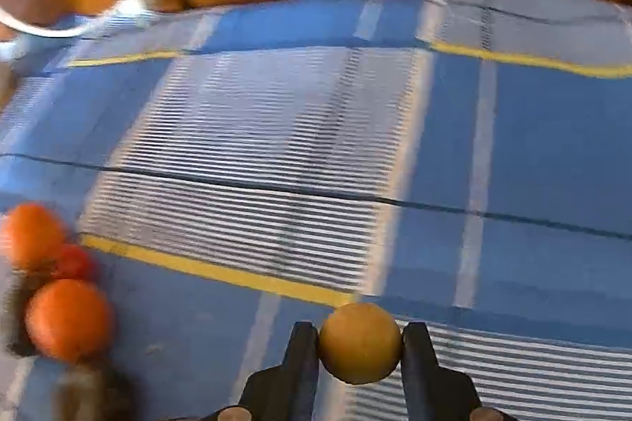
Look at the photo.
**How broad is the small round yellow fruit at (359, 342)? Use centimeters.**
2 cm

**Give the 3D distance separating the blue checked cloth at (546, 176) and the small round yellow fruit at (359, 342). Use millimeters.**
126 mm

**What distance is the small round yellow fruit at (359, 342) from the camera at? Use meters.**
0.10 m

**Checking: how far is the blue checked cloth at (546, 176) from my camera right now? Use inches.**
7 in

